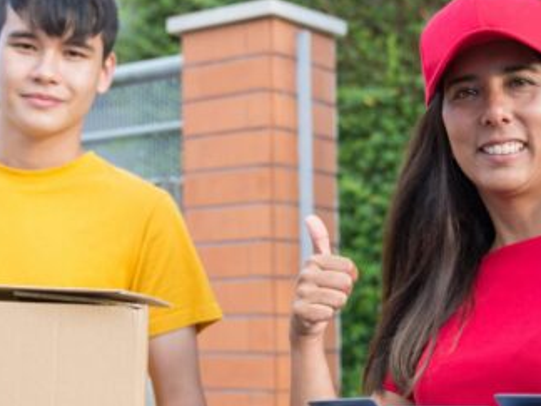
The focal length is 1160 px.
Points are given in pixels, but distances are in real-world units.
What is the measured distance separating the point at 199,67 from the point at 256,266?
0.61 meters

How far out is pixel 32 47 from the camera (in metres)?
2.04

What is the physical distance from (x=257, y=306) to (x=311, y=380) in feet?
4.72

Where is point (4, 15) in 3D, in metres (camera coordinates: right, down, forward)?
(-0.46, -0.33, 2.08)

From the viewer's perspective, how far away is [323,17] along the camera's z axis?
335cm

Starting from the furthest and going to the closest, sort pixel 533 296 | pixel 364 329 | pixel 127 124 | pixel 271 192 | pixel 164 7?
1. pixel 164 7
2. pixel 364 329
3. pixel 127 124
4. pixel 271 192
5. pixel 533 296

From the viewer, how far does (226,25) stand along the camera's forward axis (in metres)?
3.31

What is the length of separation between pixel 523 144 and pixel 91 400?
73cm

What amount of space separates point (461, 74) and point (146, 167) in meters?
2.07

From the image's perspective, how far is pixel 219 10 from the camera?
331 centimetres

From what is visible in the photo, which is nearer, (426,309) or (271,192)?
(426,309)

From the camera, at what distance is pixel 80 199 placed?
6.64 ft

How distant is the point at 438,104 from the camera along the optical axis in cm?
186

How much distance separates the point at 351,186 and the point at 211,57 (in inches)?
93.5

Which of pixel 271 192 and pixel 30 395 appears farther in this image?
pixel 271 192

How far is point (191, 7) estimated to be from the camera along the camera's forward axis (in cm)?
669

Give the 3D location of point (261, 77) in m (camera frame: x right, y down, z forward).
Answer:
(-0.02, -0.34, 3.22)

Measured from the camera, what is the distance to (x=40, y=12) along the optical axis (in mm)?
2024

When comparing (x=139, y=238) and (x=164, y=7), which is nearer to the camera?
(x=139, y=238)

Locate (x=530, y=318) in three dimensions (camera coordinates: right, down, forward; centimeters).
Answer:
(36, 16, 160)

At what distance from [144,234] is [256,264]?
1188 millimetres

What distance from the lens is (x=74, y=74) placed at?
2045 mm

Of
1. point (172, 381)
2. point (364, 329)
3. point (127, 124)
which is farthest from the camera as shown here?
point (364, 329)
